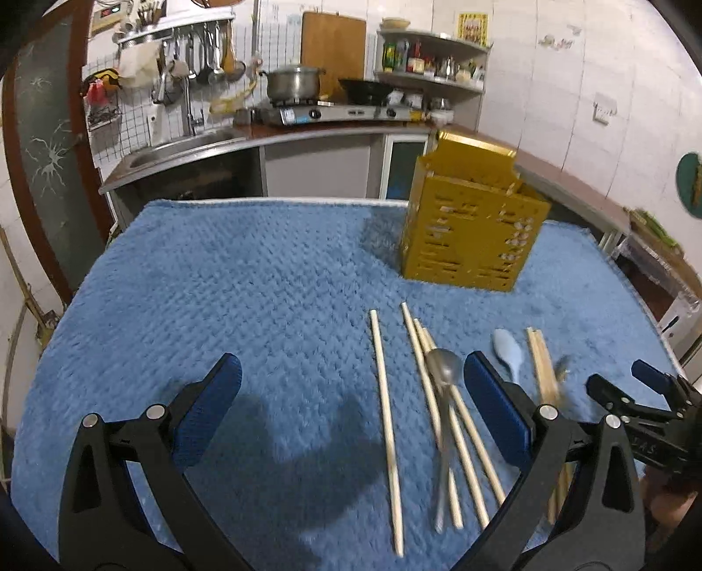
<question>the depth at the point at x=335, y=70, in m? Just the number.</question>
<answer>1.250</answer>
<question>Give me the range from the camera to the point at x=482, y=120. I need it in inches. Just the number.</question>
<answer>57.2</answer>
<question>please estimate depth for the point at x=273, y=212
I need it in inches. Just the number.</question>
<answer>16.4</answer>
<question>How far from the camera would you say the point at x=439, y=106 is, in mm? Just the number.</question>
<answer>1521</answer>
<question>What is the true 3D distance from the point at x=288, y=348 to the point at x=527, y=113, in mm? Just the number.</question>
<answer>1827</answer>
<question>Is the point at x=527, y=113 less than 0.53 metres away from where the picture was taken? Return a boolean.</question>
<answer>false</answer>
